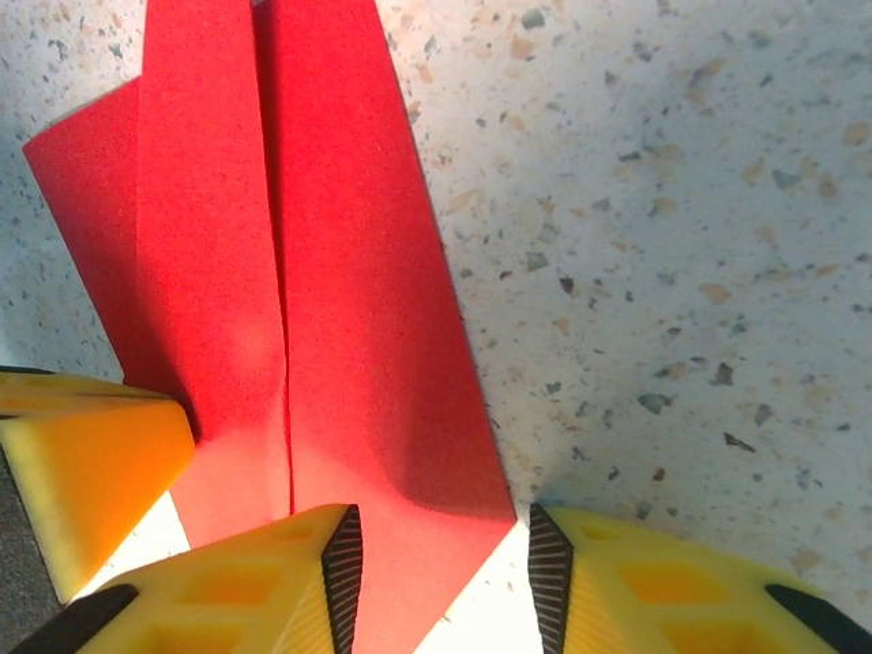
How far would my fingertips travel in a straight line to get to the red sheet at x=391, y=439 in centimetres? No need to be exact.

2

